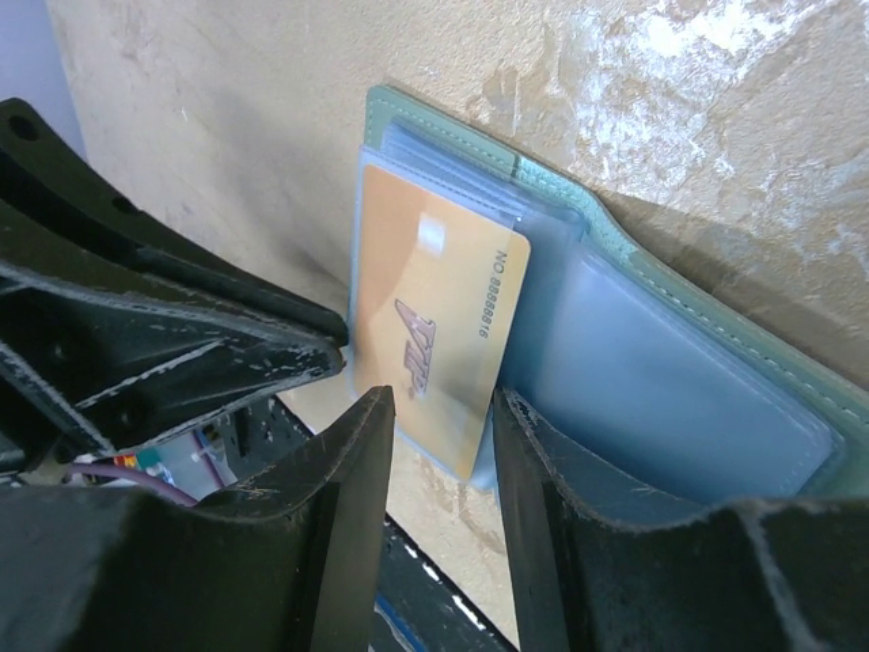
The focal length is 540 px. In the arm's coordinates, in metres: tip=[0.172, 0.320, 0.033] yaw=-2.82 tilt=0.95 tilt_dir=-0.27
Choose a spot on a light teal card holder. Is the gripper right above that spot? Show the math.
Light teal card holder: at (448, 129)
Going straight down, the gripper lands at: (490, 376)
Error right in the picture ≈ -0.015 m
Error up in the picture ≈ 0.069 m
Picture right, in the arm's axes = (cos(yaw), sin(yaw)) = (cos(-2.82), sin(-2.82)) = (-0.949, -0.316)
Picture up, in the arm's axes = (-sin(yaw), cos(yaw)) = (0.316, -0.949)
Move = error right × picture right + error up × picture up = -0.015 × (-0.949, -0.316) + 0.069 × (0.316, -0.949) = (0.036, -0.061) m
Target = tip + move = (0.172, 0.320) + (0.036, -0.061) = (0.208, 0.259) m
Distance to move = √(0.036² + (-0.061)²) = 0.071 m
Lined up (within 0.02 m)? 0.071 ≥ 0.02, so no
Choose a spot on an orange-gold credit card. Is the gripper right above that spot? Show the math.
Orange-gold credit card: at (435, 319)
Going straight down, the gripper lands at: (490, 376)
Error right in the picture ≈ -0.022 m
Error up in the picture ≈ 0.013 m
Picture right, in the arm's axes = (cos(yaw), sin(yaw)) = (cos(-2.82), sin(-2.82)) = (-0.949, -0.316)
Picture up, in the arm's axes = (-sin(yaw), cos(yaw)) = (0.316, -0.949)
Move = error right × picture right + error up × picture up = -0.022 × (-0.949, -0.316) + 0.013 × (0.316, -0.949) = (0.025, -0.005) m
Target = tip + move = (0.172, 0.320) + (0.025, -0.005) = (0.197, 0.315) m
Distance to move = √(0.025² + (-0.005)²) = 0.025 m
Lined up (within 0.02 m)? 0.025 ≥ 0.02, so no
